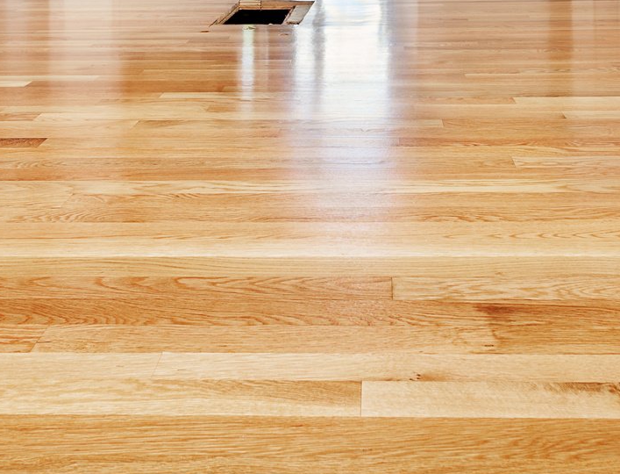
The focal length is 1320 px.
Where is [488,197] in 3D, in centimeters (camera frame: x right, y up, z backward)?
(27, 6, -201)

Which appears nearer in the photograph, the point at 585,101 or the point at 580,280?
the point at 580,280

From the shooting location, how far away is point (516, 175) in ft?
7.05

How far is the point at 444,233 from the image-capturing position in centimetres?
181

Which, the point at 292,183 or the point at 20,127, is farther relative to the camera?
the point at 20,127

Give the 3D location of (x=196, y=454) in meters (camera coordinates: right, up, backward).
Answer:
(-0.09, -0.18, -1.13)

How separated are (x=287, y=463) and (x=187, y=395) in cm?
19

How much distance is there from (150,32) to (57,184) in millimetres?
2175

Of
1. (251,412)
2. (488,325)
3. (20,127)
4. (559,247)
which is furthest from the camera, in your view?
(20,127)

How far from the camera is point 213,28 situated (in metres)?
4.28

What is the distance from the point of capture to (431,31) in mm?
4146

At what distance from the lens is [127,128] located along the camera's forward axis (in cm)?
262

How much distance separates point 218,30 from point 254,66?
0.83 meters

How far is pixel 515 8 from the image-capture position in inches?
191

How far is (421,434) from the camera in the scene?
1.15 metres

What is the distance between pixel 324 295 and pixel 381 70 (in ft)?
6.09

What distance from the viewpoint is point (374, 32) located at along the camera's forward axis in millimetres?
4135

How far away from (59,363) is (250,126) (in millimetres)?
1319

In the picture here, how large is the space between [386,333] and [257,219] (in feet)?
1.73

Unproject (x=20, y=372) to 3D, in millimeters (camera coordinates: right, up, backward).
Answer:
(-280, -130, -1326)

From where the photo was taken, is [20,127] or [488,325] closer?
[488,325]

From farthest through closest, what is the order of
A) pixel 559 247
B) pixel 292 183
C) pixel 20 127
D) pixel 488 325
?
pixel 20 127 → pixel 292 183 → pixel 559 247 → pixel 488 325

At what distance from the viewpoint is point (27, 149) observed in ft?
7.97
